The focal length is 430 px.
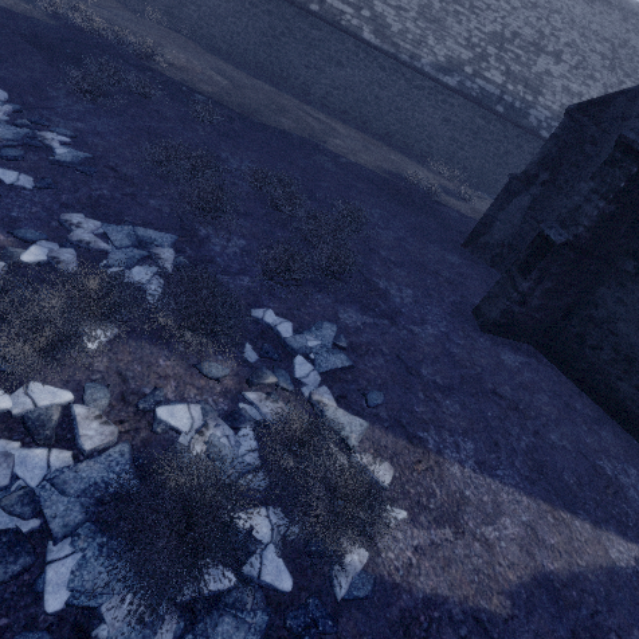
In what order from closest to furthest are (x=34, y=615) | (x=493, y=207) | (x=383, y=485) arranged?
1. (x=34, y=615)
2. (x=383, y=485)
3. (x=493, y=207)

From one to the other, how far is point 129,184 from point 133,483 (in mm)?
5237

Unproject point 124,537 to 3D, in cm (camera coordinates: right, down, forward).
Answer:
(-148, 165, 360)

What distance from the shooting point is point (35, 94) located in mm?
8177

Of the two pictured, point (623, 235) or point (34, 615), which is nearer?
point (34, 615)

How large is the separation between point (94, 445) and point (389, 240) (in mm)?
7316

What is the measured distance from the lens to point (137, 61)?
11.8 metres

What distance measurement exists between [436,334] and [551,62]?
1566 cm

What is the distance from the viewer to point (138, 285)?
5563 millimetres

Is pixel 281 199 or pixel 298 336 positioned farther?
pixel 281 199

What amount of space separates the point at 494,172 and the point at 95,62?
14.3 metres

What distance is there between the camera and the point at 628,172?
6154 mm

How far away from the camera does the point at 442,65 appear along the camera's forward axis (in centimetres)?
1525

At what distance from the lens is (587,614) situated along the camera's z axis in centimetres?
472

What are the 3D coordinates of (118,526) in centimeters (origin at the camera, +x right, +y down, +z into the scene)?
(-157, 161, 371)

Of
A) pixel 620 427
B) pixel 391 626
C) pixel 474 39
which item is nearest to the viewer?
pixel 391 626

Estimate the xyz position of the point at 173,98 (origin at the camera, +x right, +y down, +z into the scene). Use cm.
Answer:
(-371, -569, 1081)

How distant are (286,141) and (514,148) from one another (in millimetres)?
9971

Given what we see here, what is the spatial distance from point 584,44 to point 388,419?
19.9 metres

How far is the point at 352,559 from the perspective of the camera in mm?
4047

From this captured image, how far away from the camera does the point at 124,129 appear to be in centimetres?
855

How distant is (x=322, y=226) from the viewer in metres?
8.38

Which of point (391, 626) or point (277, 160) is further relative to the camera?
point (277, 160)
